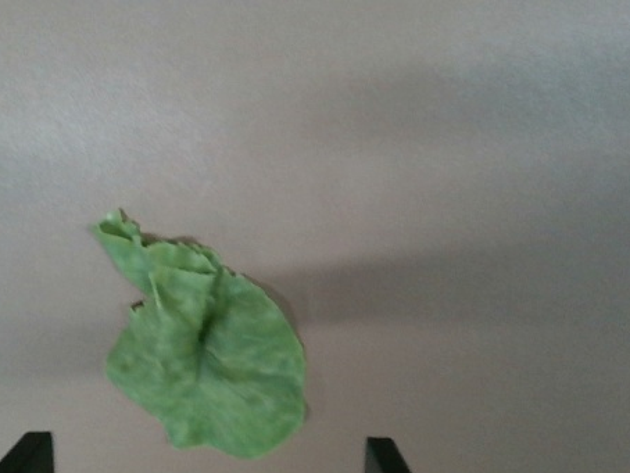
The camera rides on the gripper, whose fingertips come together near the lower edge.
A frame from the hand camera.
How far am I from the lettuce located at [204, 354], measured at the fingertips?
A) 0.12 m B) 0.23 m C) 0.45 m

A)

